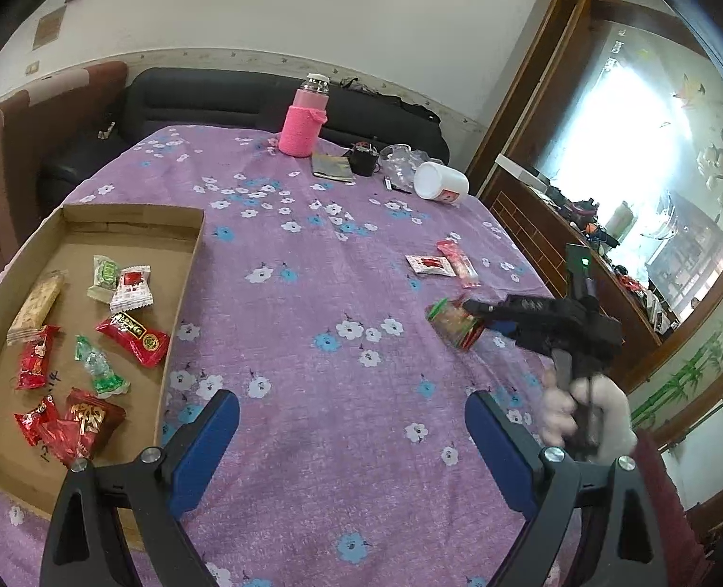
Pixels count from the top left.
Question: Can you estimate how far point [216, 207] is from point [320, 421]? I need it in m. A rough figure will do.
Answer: 0.30

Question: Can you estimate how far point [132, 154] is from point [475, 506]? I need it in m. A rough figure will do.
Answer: 0.71

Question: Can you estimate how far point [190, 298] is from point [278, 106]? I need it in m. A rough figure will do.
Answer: 1.37

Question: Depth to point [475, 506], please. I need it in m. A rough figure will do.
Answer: 0.18

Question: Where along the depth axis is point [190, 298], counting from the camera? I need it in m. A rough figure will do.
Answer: 0.24

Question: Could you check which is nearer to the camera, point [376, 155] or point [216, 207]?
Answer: point [216, 207]

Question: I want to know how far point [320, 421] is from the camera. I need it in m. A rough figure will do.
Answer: 0.20

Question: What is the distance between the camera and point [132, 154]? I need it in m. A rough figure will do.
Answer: 0.37

